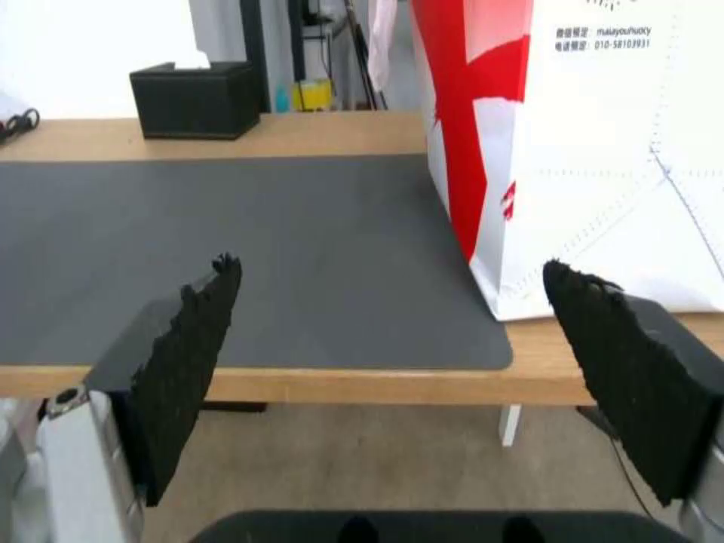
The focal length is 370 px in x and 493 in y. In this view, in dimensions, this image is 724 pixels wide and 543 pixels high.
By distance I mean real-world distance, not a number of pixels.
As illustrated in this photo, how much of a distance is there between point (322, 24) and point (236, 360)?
1839 mm

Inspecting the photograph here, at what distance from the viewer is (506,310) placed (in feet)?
1.012

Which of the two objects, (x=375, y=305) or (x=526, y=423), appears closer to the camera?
(x=375, y=305)

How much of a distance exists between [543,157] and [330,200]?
0.294 m

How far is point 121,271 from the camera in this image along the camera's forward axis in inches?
15.29

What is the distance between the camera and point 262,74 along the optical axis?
97.6 cm

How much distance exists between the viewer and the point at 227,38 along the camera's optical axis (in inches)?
36.71

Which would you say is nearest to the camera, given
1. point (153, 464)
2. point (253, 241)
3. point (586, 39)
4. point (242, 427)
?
point (153, 464)

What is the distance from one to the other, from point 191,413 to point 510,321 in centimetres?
28.7

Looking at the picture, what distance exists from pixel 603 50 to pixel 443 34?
11.4 centimetres

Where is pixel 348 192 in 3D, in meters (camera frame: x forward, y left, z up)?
(0.511, 0.023, 0.083)

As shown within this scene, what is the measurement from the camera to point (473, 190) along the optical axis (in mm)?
301

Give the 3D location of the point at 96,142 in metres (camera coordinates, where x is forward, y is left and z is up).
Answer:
(0.720, 0.531, 0.193)

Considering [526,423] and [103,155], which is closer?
[103,155]

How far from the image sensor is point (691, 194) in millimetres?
266

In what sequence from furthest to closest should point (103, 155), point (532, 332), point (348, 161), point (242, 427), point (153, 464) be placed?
point (242, 427) > point (103, 155) > point (348, 161) > point (532, 332) > point (153, 464)

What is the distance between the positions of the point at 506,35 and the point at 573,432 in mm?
1253

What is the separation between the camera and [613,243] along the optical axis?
0.928 ft

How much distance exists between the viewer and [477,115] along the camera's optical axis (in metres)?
0.277

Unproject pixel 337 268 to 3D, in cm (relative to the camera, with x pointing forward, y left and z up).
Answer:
(38.6, 2.8, 0.3)

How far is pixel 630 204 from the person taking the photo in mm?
270

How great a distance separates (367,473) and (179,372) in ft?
3.642

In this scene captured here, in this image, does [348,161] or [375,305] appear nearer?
[375,305]
